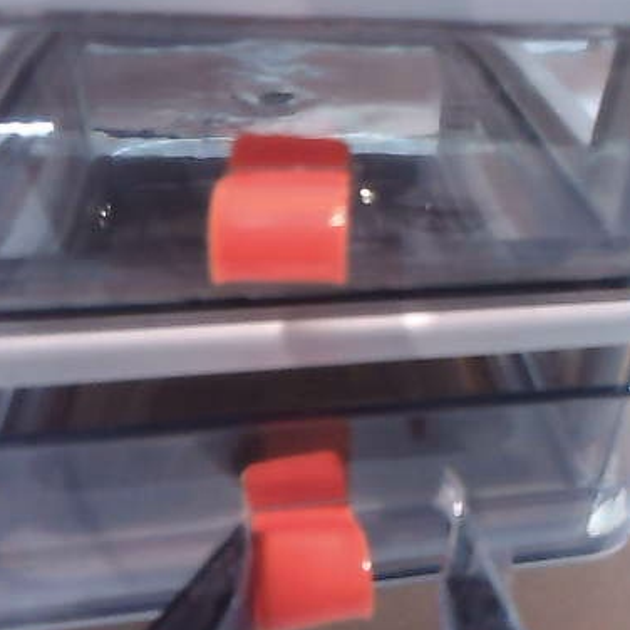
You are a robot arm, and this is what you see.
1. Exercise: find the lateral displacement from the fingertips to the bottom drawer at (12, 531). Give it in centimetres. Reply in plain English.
About 5.8 cm to the left, I think.
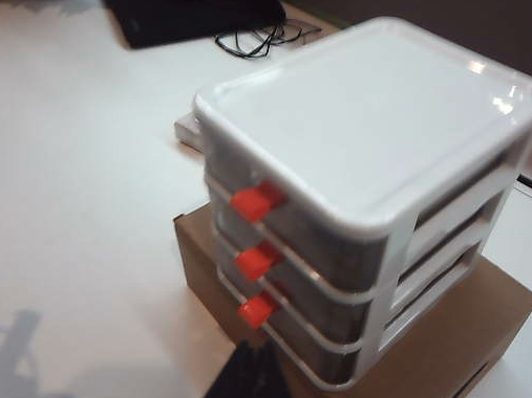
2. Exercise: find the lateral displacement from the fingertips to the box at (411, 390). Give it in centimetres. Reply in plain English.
About 7.4 cm to the right, I think.
